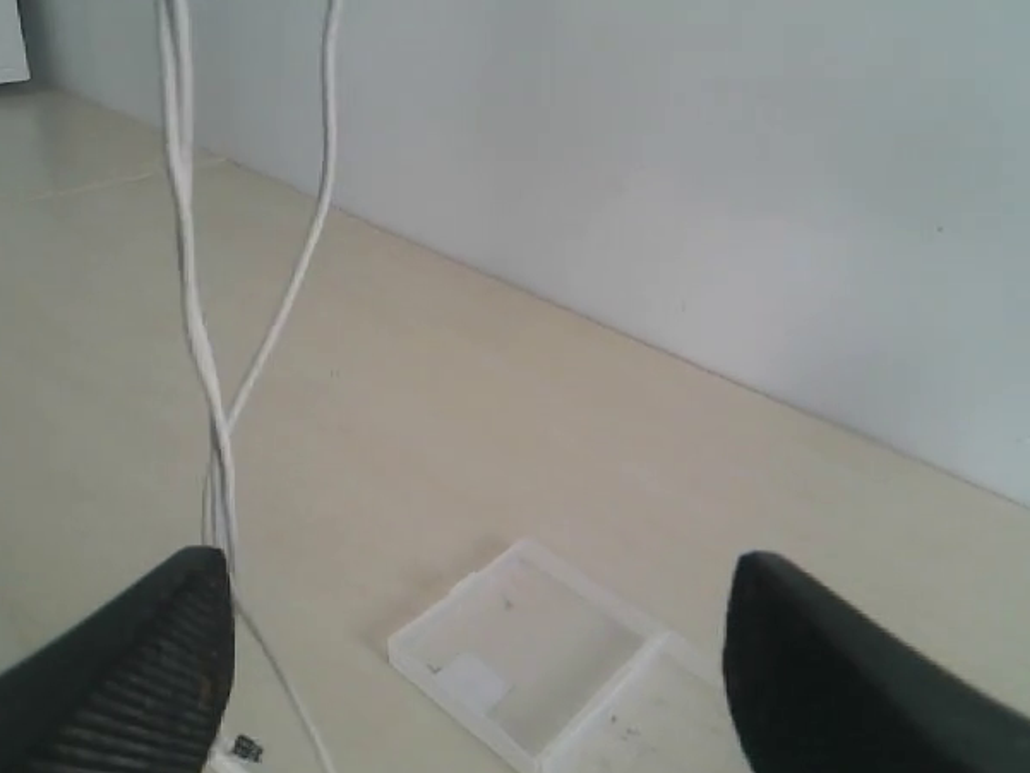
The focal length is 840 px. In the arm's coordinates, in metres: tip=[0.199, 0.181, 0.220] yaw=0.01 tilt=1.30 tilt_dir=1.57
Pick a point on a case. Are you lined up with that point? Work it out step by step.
Case: pixel (583, 672)
Where the gripper would land if it went straight down: below the image
Gap right in the image ≈ 0.071 m
Gap up in the image ≈ 0.173 m
Image right, in the arm's axes = (cos(yaw), sin(yaw)) = (cos(0.01), sin(0.01)) = (1.000, 0.010)
Image up, in the arm's axes = (-sin(yaw), cos(yaw)) = (-0.010, 1.000)
Move = gap right * image right + gap up * image up = 0.071 * (1.000, 0.010) + 0.173 * (-0.010, 1.000) = (0.069, 0.174) m
Goal = tip + move = (0.199, 0.181) + (0.069, 0.174) = (0.268, 0.355) m
Length of the move = sqrt(0.069^2 + 0.174^2) = 0.187 m
Lined up (within 0.02 m)? 0.187 >= 0.02, so no
